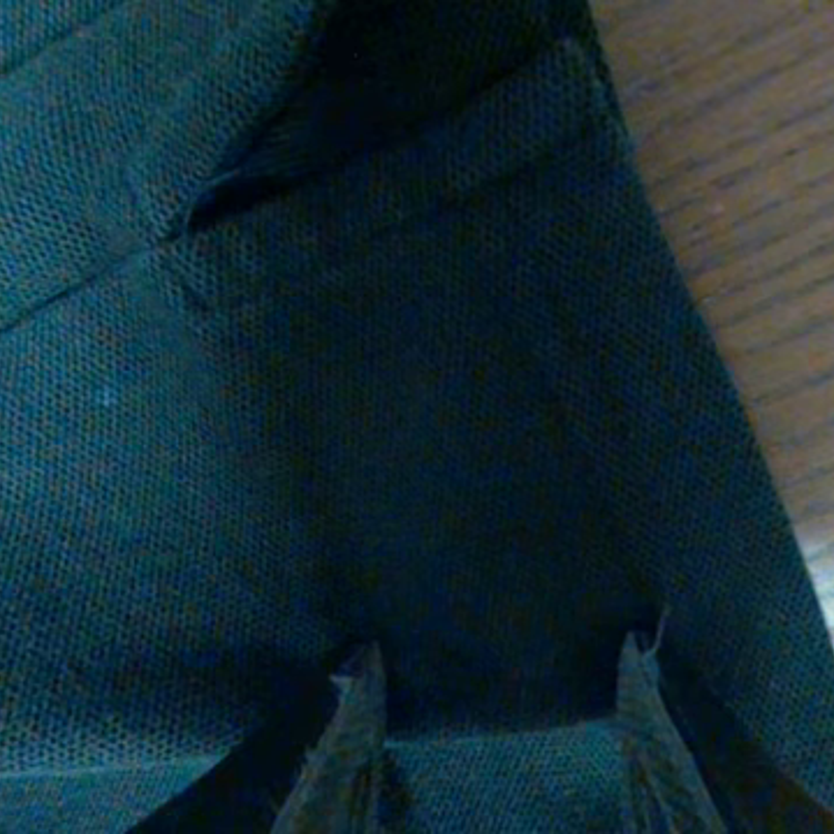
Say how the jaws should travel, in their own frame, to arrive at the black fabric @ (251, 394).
Left: 29 millimeters, up: 37 millimeters, forward: 8 millimeters.
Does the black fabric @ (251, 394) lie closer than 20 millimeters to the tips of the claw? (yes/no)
No.
